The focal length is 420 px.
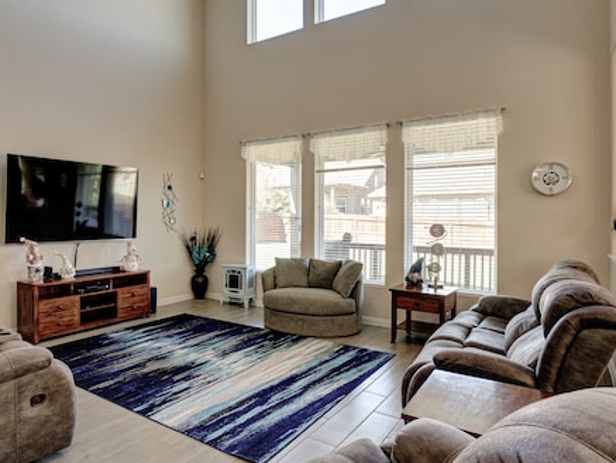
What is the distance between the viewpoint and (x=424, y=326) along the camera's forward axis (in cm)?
512

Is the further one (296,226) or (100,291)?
(296,226)

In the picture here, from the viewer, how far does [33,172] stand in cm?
452

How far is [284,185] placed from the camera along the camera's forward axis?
6430 mm

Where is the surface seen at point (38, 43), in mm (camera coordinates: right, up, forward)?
(-3257, 2280, 4696)

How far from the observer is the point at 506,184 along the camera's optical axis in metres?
4.93

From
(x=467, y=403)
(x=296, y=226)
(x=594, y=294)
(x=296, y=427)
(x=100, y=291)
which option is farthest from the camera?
(x=296, y=226)

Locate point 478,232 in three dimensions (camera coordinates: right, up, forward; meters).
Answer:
(1.91, 0.00, 5.13)

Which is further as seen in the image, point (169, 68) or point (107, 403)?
point (169, 68)

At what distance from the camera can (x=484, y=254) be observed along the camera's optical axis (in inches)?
202

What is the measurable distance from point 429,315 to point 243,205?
10.4 feet

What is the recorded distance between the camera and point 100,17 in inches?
211

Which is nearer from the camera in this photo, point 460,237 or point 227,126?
point 460,237

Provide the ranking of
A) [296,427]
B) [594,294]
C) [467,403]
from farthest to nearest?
1. [296,427]
2. [594,294]
3. [467,403]

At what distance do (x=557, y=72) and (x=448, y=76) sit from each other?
105cm

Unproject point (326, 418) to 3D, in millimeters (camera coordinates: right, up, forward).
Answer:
(111, -1307, 3038)

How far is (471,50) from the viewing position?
5.05m

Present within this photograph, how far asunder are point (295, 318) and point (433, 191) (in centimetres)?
226

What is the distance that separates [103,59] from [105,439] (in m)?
4.86

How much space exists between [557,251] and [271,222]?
364cm

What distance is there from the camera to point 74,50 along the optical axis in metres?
5.06

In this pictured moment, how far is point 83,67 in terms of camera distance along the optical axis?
5.16 m

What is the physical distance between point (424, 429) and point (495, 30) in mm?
4779
